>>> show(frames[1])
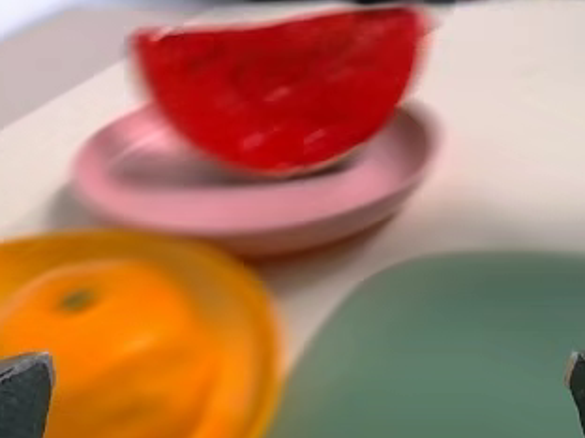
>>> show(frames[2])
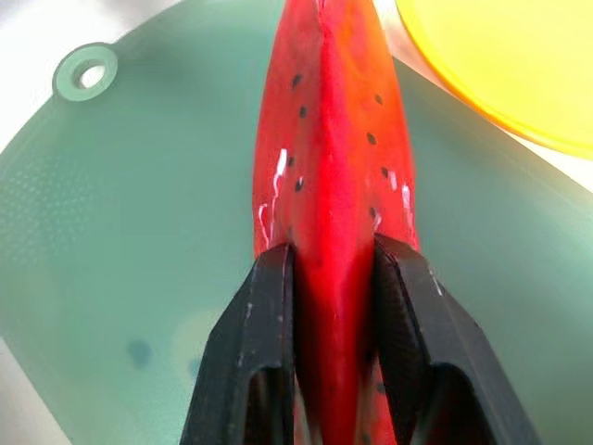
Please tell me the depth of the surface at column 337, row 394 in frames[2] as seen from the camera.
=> about 67 mm
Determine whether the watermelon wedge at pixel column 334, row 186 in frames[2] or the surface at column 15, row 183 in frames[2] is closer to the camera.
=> the watermelon wedge at pixel column 334, row 186 in frames[2]
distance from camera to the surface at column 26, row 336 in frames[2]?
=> about 167 mm
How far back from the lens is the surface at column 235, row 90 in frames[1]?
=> about 386 mm
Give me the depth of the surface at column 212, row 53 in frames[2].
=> about 196 mm
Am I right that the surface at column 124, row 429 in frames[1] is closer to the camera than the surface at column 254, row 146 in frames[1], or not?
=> yes
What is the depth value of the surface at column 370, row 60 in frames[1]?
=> about 384 mm
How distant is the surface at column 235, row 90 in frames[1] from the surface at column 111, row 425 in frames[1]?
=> about 212 mm
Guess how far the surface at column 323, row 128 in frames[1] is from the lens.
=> about 395 mm
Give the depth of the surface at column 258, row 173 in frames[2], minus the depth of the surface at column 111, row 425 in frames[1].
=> -101 mm
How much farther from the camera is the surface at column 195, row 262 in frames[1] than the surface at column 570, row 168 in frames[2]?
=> 149 mm
